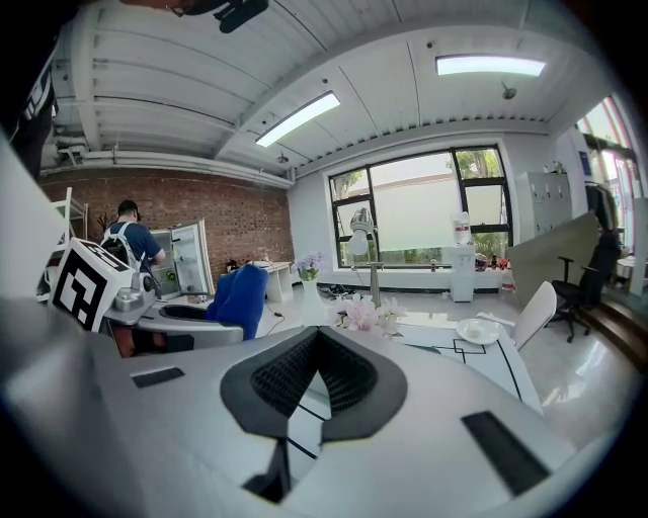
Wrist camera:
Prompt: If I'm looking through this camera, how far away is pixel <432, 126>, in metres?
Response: 1.69

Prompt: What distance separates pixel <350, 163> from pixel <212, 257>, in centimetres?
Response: 300

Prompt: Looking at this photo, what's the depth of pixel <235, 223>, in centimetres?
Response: 255

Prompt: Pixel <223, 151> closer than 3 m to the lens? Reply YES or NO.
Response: YES

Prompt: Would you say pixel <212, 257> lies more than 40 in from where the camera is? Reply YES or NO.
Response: YES

